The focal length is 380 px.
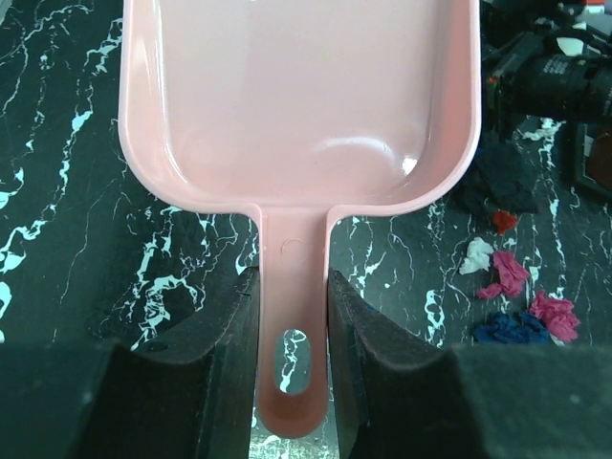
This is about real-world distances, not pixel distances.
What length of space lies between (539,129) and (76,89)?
24.46 inches

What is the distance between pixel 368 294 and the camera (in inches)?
16.38

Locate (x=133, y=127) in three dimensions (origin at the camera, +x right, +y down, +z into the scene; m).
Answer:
(-0.063, -0.040, 0.141)

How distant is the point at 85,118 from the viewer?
1.297 ft

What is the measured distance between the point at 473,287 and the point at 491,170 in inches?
5.81

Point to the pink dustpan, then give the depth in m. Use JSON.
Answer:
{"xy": [296, 115], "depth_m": 0.169}

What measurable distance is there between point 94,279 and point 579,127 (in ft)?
2.194

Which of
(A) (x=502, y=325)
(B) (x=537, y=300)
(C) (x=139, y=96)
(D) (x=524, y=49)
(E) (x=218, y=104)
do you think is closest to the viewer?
(C) (x=139, y=96)

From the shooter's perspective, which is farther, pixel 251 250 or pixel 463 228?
pixel 463 228

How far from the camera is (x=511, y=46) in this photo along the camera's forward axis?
0.370m

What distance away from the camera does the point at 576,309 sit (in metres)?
0.478

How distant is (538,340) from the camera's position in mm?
431

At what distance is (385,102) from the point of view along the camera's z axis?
0.167m

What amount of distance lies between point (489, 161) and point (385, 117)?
1.189ft

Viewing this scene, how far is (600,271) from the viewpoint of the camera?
506 millimetres

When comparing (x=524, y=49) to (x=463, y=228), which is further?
(x=463, y=228)

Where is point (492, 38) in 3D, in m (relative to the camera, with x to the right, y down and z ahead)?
(0.306, -0.306, 0.585)

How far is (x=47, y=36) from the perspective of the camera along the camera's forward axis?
41.0 cm
